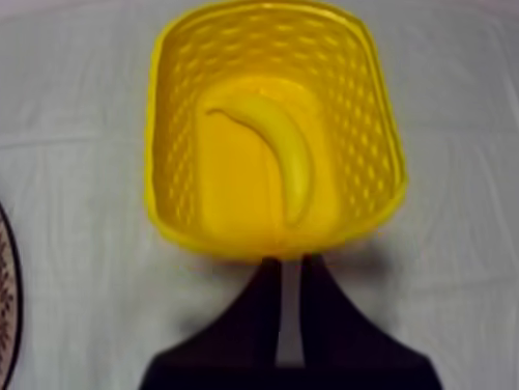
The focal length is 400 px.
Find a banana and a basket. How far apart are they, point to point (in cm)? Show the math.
Banana: pixel (253, 110), depth ≈ 38.9 cm
Basket: pixel (284, 50), depth ≈ 37.0 cm
Difference across the image ≈ 6.4 cm
Depth difference = 38.9 - 37.0 = 1.9 cm
Straight-line distance = sqrt(difference across the image^2 + depth difference^2) = sqrt(6.4^2 + 1.9^2) = 6.7 cm
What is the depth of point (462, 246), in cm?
37.9
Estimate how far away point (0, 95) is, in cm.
36.2
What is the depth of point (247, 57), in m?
0.373
